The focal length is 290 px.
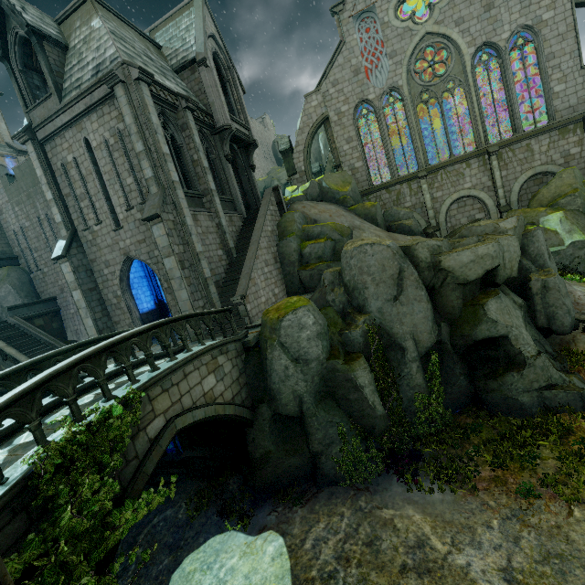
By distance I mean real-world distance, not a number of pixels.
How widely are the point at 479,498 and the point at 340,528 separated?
441cm

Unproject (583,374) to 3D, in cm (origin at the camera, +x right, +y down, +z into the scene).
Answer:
(1145, 322, 1150)

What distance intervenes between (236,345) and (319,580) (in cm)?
715

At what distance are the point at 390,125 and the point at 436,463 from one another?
59.9 meters

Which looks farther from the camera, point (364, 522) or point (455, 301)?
point (455, 301)

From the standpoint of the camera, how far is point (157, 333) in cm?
803

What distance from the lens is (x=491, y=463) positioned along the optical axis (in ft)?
32.3

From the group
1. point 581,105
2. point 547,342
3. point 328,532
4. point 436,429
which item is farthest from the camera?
point 581,105

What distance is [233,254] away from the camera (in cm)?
1722

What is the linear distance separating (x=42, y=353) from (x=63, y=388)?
16.7m

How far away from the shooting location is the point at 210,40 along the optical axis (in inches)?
785

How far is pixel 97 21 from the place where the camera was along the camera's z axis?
14695mm

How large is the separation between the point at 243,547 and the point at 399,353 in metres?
8.76

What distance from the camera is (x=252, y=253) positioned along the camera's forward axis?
15.1 meters

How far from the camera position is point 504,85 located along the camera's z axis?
21.2 meters

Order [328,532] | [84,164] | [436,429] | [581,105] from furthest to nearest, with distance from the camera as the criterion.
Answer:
[581,105], [84,164], [436,429], [328,532]

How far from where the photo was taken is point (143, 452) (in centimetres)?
666

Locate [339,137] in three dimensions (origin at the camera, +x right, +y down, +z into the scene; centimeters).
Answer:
(406, -1337, 2523)

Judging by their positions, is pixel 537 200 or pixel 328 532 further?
pixel 537 200

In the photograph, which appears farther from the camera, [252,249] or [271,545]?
[252,249]

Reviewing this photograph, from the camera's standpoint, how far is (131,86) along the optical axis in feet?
42.5

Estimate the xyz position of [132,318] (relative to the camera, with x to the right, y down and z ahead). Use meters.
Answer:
(-8.98, 1.46, 16.38)

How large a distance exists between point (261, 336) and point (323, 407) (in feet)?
11.3
